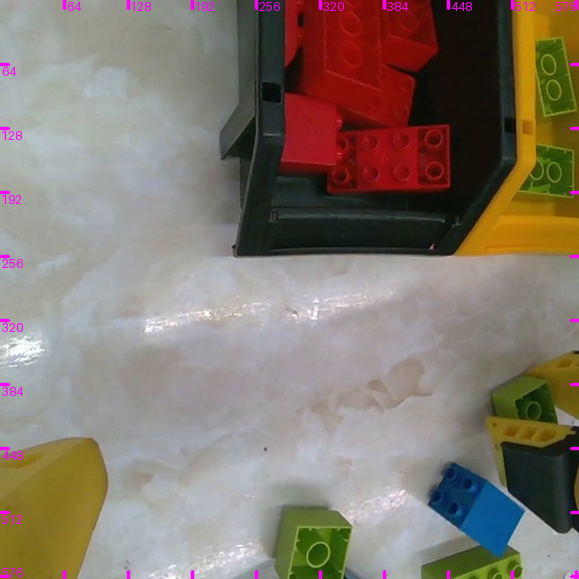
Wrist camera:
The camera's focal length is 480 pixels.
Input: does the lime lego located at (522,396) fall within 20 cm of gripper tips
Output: no
